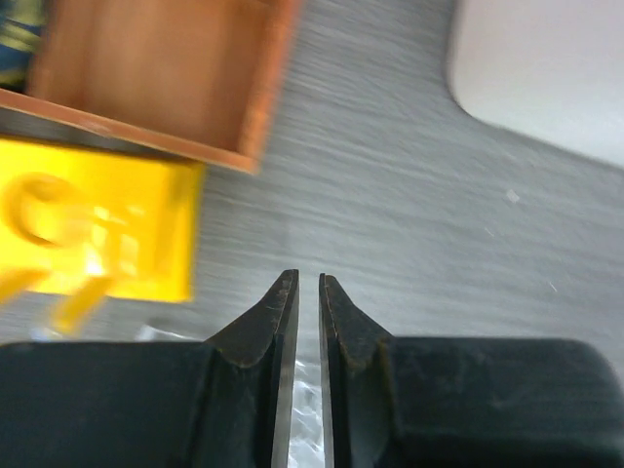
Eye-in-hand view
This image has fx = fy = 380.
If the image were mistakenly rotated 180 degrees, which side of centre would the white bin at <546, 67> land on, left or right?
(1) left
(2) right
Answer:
1
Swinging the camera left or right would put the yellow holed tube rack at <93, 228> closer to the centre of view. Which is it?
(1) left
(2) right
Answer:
1
